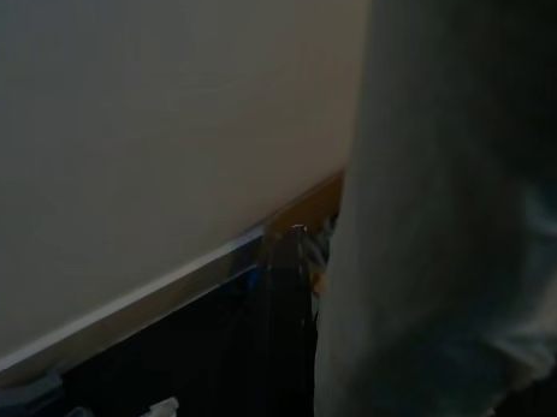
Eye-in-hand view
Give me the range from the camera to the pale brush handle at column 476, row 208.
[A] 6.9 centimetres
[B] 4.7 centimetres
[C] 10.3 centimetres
C
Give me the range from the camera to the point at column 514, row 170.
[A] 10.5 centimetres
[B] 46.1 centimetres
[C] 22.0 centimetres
A
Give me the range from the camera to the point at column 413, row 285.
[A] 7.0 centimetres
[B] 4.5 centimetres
A
